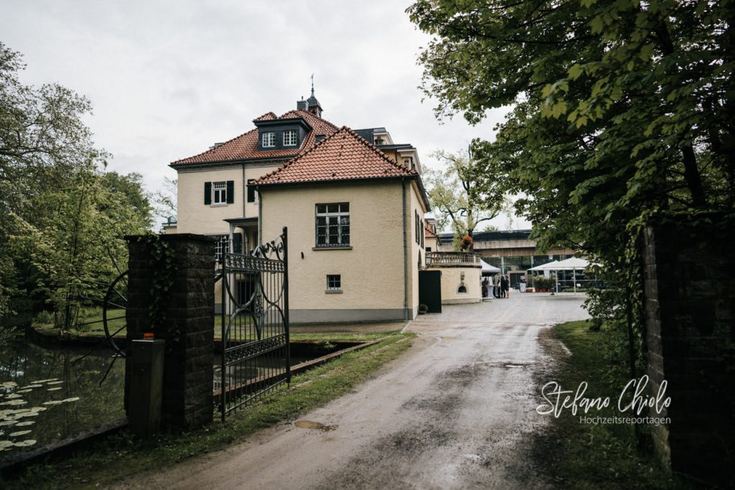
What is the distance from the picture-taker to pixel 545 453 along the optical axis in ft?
13.5

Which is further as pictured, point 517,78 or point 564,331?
point 564,331

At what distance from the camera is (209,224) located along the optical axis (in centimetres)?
2670

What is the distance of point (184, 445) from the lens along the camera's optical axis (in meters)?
4.42

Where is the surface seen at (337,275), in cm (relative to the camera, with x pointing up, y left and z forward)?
(-132, 128, 1828)

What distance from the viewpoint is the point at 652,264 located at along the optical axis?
3557 mm

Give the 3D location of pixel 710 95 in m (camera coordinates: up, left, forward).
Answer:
(1.58, -3.62, 4.50)

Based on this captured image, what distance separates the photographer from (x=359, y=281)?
58.4ft

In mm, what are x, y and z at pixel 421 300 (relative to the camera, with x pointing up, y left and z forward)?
(-2678, -2593, 20375)

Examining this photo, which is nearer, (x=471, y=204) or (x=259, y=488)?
(x=259, y=488)

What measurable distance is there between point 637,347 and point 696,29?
4657mm

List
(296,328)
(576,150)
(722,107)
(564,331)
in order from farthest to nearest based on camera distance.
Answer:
1. (296,328)
2. (564,331)
3. (576,150)
4. (722,107)

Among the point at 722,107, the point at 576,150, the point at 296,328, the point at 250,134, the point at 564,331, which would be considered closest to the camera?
the point at 722,107

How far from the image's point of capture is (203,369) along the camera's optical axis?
16.3 feet

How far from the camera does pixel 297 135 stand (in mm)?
27047

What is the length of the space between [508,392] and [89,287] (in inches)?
807

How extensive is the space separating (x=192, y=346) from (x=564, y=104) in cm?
446

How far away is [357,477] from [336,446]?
0.75 meters

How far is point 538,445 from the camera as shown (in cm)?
433

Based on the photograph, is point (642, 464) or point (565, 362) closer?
point (642, 464)

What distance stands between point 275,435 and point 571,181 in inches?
222

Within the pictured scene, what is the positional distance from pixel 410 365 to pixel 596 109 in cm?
596

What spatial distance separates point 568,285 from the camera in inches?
1679
